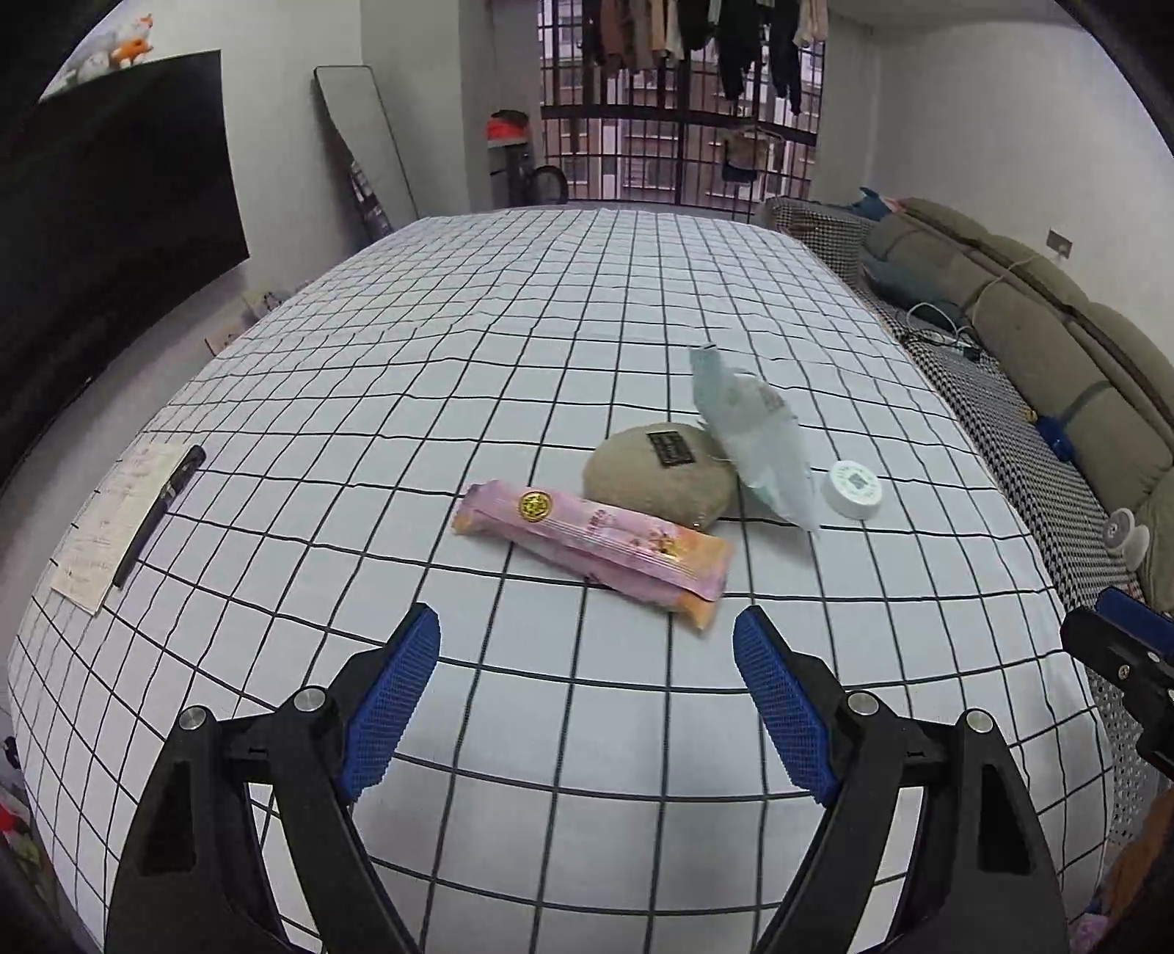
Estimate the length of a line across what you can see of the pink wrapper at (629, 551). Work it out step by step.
Real span ~ 12.7 cm
Endpoints: (469, 488), (723, 588)
Span in the image = sqrt((723 - 469)**2 + (588 - 488)**2) = 273 px
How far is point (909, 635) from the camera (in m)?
0.174
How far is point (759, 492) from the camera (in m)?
0.205
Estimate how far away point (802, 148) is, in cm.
258.6
